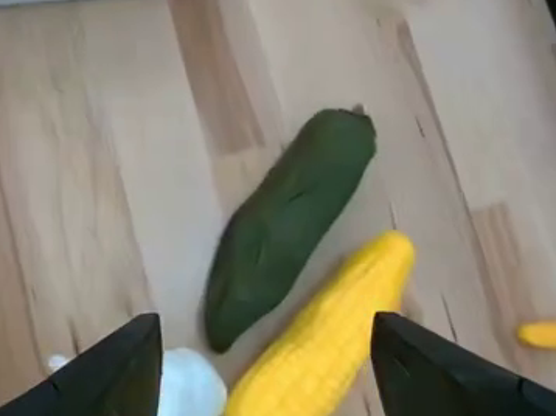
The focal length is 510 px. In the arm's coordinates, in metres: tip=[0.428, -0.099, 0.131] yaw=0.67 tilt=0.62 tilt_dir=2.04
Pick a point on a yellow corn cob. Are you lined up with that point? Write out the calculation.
Yellow corn cob: pixel (322, 350)
Spot straight below the gripper: (211, 357)
Gap right in the picture ≈ 0.047 m
Gap up in the picture ≈ 0.003 m
Picture right, in the arm's axes = (cos(yaw), sin(yaw)) = (cos(0.67), sin(0.67)) = (0.784, 0.621)
Picture up, in the arm's axes = (-sin(yaw), cos(yaw)) = (-0.621, 0.784)
Move = gap right · picture right + gap up · picture up = 0.047 · (0.784, 0.621) + 0.003 · (-0.621, 0.784) = (0.035, 0.032) m
New position = tip + move = (0.428, -0.099) + (0.035, 0.032) = (0.463, -0.067) m
Length of the move = √(0.035² + 0.032²) = 0.047 m
Lined up (within 0.02 m)? 0.047 ≥ 0.02, so no
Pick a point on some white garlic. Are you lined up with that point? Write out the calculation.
White garlic: pixel (180, 412)
Spot straight below the gripper: (211, 357)
Gap right in the picture ≈ -0.013 m
Gap up in the picture ≈ -0.021 m
Picture right, in the arm's axes = (cos(yaw), sin(yaw)) = (cos(0.67), sin(0.67)) = (0.784, 0.621)
Picture up, in the arm's axes = (-sin(yaw), cos(yaw)) = (-0.621, 0.784)
Move = gap right · picture right + gap up · picture up = -0.013 · (0.784, 0.621) + (-0.021) · (-0.621, 0.784) = (0.003, -0.025) m
New position = tip + move = (0.428, -0.099) + (0.003, -0.025) = (0.431, -0.124) m
Length of the move = √(0.003² + (-0.025)²) = 0.025 m
Lined up (within 0.02 m)? 0.025 ≥ 0.02, so no
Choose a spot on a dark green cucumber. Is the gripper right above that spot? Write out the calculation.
Dark green cucumber: pixel (291, 225)
Spot straight below the gripper: (211, 357)
Gap right in the picture ≈ 0.035 m
Gap up in the picture ≈ 0.057 m
Picture right, in the arm's axes = (cos(yaw), sin(yaw)) = (cos(0.67), sin(0.67)) = (0.784, 0.621)
Picture up, in the arm's axes = (-sin(yaw), cos(yaw)) = (-0.621, 0.784)
Move = gap right · picture right + gap up · picture up = 0.035 · (0.784, 0.621) + 0.057 · (-0.621, 0.784) = (-0.008, 0.066) m
New position = tip + move = (0.428, -0.099) + (-0.008, 0.066) = (0.420, -0.033) m
Length of the move = √((-0.008)² + 0.066²) = 0.066 m
Lined up (within 0.02 m)? 0.066 ≥ 0.02, so no
